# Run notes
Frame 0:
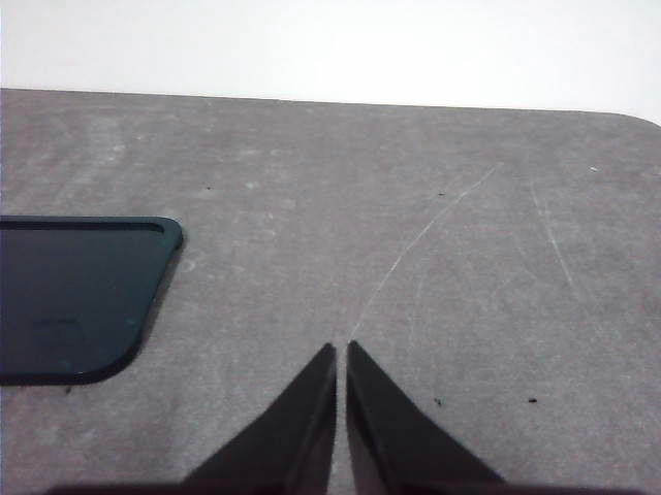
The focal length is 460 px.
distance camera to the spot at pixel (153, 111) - 62.1 centimetres
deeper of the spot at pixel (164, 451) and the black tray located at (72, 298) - The black tray located at (72, 298)
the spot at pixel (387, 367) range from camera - 27.3 centimetres
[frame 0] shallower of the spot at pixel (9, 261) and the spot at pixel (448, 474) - The spot at pixel (448, 474)
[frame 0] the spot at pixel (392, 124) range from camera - 63.6 centimetres
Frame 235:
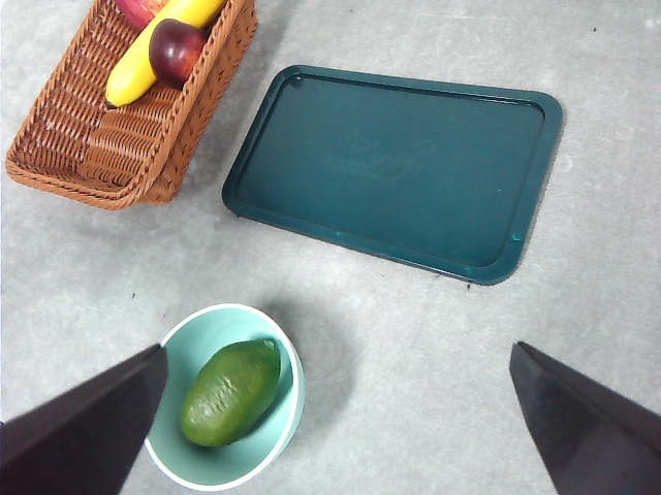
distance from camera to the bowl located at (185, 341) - 34.8 centimetres
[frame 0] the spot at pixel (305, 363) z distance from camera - 27.3 centimetres
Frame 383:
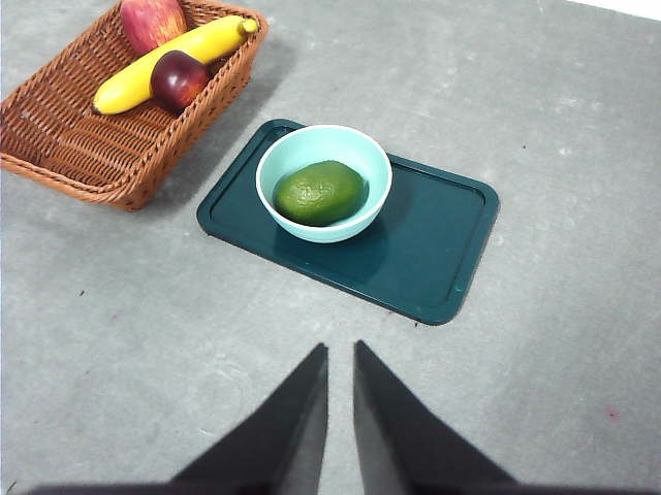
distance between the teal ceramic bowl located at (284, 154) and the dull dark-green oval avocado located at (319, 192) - 5.8 centimetres
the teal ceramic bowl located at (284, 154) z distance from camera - 43.9 centimetres
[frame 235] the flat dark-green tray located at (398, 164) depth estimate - 39.6 centimetres
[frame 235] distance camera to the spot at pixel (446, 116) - 39.7 centimetres
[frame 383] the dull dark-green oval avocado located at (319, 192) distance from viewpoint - 41.3 centimetres
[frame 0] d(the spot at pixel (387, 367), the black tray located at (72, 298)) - 20.6 centimetres
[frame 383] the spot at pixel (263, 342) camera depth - 39.7 centimetres
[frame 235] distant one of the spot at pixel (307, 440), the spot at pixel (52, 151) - The spot at pixel (52, 151)
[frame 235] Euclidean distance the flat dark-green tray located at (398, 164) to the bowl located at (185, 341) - 22.2 centimetres
